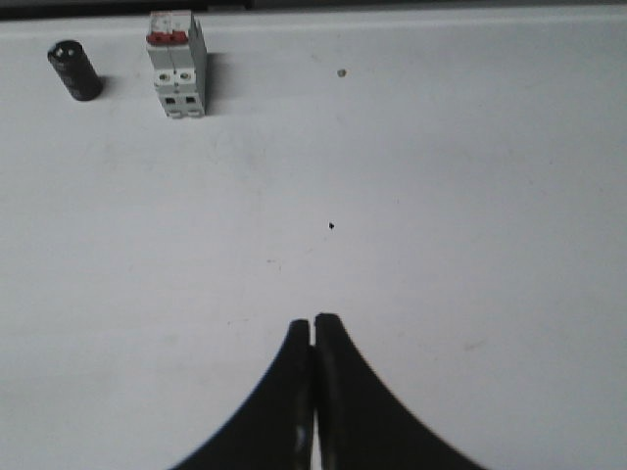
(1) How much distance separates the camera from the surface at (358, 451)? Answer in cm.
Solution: Somewhere near 6.4 cm.
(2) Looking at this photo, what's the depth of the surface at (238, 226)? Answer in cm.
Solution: Somewhere near 39.6 cm.
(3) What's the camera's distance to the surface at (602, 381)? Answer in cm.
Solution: Somewhere near 33.8 cm.
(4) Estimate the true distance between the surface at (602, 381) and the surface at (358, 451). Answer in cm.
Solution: My estimate is 34.7 cm.
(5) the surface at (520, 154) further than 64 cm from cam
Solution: nope
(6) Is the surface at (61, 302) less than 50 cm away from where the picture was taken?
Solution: yep
